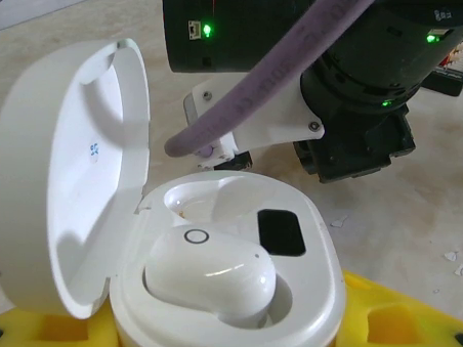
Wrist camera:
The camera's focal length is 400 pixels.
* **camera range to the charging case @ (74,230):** 0.07 meters
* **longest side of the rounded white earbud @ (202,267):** 0.02 meters
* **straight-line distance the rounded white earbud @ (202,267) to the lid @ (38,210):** 0.03 meters
